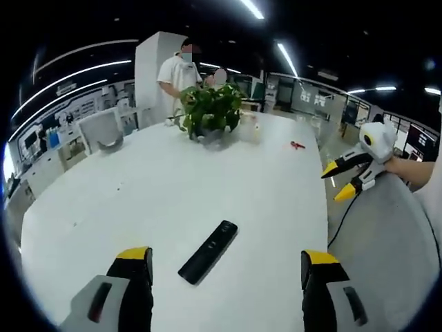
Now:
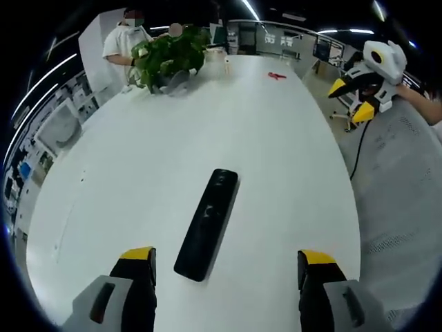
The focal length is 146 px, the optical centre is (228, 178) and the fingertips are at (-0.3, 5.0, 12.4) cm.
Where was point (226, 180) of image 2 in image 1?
[229, 229]
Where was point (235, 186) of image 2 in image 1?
[233, 234]
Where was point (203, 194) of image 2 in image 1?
[211, 234]
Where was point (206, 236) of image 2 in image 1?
[205, 260]
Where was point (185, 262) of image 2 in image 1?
[187, 270]
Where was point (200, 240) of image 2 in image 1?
[201, 260]
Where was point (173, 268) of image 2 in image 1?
[177, 272]
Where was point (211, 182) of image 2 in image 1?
[218, 228]
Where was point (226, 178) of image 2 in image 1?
[229, 227]
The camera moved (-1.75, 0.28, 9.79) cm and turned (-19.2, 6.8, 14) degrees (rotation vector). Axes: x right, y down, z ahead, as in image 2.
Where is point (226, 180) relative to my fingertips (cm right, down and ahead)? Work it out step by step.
Match in image 1: (229, 229)
Lens distortion: small
Corrected for the turn = (229, 229) rotated by (19.2, -6.8, -14) degrees = (218, 179)
Shift in x = 218 − 226 = -8 px, too small to triangulate
Depth by eye ≈ 19.7 cm
Right of the camera = (x − centre x) × depth / focal length = (226 − 228) × 19.7 / 146 = -0.3 cm
Down from the camera = (y − centre y) × depth / focal length = (180 − 178) × 19.7 / 146 = 0.3 cm
From the fingertips = (right, down, depth) − fingertips = (-0.3, 0.3, 19.7) − (-0.3, 5.0, 12.4) = (0.0, -4.7, 7.3) cm
Between the fingers? no
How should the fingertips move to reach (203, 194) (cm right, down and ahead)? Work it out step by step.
Match in image 1: (211, 234)
Lens distortion: small
Corrected for the turn = (211, 234) rotated by (19.2, -6.8, -14) degrees = (203, 188)
Shift in y = 188 − 194 = -6 px, too small to triangulate
Depth by eye ≈ 19.0 cm
Right of the camera = (x − centre x) × depth / focal length = (203 − 228) × 19.0 / 146 = -3.3 cm
Down from the camera = (y − centre y) × depth / focal length = (194 − 178) × 19.0 / 146 = 2.1 cm
From the fingertips = (right, down, depth) − fingertips = (-3.3, 2.1, 19.0) − (-0.3, 5.0, 12.4) = (-3.0, -2.9, 6.6) cm
Between the fingers? no
